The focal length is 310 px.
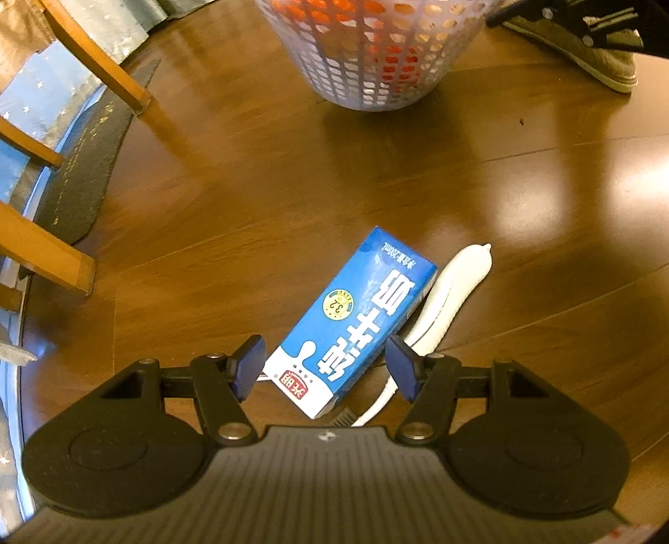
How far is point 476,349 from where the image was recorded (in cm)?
18.7

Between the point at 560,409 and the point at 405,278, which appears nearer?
the point at 560,409

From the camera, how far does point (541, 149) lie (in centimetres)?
22.6

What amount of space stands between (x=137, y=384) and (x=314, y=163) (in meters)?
0.250

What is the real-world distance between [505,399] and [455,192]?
7.89 inches

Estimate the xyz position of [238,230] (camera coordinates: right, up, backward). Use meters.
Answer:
(-0.084, 0.035, -0.280)

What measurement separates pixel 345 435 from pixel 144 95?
665 millimetres

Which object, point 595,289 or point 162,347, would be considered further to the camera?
point 162,347

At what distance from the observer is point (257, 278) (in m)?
0.255

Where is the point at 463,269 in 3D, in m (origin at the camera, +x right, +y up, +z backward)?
(0.090, -0.001, -0.197)

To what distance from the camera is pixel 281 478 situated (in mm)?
47

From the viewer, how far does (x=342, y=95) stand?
0.237 metres

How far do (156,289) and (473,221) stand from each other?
0.302 m

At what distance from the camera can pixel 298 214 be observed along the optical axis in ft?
0.876

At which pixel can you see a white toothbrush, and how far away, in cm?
(443,301), 19.2 cm

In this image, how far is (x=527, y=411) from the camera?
0.059 meters

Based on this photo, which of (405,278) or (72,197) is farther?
(72,197)

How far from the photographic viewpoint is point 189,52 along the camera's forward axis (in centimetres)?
53.5
